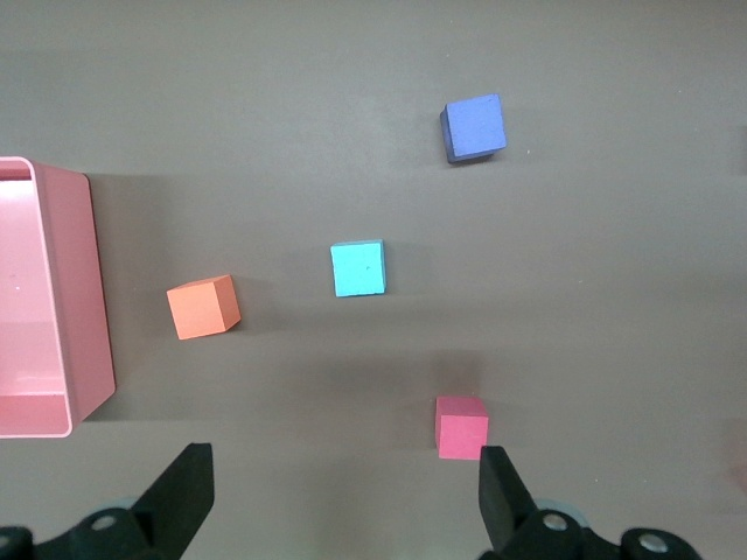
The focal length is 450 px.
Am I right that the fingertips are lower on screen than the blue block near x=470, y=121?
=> Yes.
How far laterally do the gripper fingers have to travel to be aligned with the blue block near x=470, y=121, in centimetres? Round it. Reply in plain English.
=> To line the gripper up with the blue block near x=470, y=121, it needs to move 11 centimetres right.
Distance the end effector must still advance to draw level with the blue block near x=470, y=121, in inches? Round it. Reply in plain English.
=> The gripper's remaining advance to be level with the blue block near x=470, y=121 is 14 inches.
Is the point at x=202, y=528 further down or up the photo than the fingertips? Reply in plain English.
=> The point at x=202, y=528 is further down in the photo.
